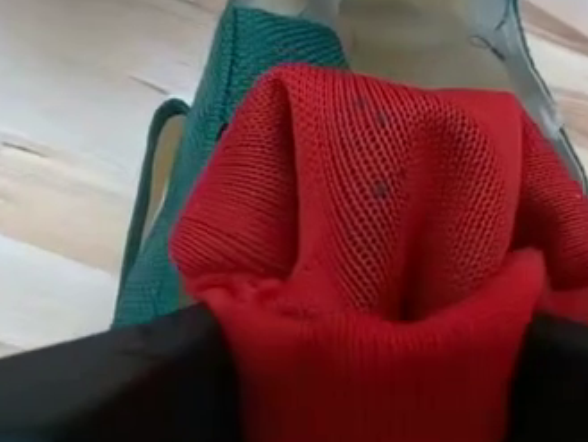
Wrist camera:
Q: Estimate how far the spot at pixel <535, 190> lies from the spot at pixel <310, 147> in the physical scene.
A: Approximately 3.7 centimeters.
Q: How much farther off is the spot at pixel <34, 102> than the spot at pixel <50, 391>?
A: Approximately 21.5 centimeters.
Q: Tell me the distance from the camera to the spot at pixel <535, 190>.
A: Approximately 9.2 centimeters.
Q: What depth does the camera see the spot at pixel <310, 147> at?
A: Approximately 8.5 centimeters.
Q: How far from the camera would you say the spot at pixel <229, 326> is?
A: Approximately 8.0 centimeters.
